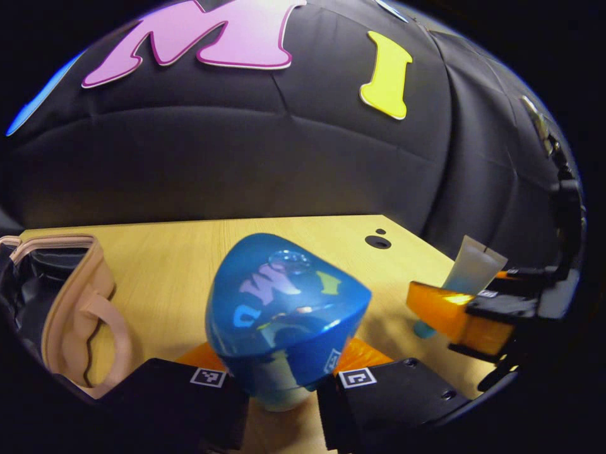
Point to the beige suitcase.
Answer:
(74, 302)

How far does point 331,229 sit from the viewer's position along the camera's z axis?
415mm

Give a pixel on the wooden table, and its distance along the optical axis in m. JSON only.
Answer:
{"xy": [178, 265], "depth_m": 0.242}

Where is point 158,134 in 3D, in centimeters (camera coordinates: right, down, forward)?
(-21.5, -16.5, 21.9)

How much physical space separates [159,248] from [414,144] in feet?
1.96

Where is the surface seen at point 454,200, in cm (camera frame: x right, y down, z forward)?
(48.8, -9.7, 51.1)

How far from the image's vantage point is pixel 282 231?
1.238 ft

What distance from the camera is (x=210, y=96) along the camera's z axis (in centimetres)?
21.8

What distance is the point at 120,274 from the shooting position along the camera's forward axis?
0.19 meters

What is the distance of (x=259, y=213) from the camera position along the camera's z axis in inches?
16.02

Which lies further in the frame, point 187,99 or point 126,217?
point 126,217

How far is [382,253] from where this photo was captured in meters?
0.35

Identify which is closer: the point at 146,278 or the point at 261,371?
the point at 261,371

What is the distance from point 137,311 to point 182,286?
73mm

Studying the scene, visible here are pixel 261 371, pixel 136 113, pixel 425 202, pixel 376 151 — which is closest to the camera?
pixel 261 371

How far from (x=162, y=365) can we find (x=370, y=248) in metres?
0.36

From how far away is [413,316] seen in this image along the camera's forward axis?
0.686ft

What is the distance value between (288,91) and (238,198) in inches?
9.53

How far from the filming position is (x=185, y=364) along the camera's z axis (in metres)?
0.06

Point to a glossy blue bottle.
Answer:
(285, 309)
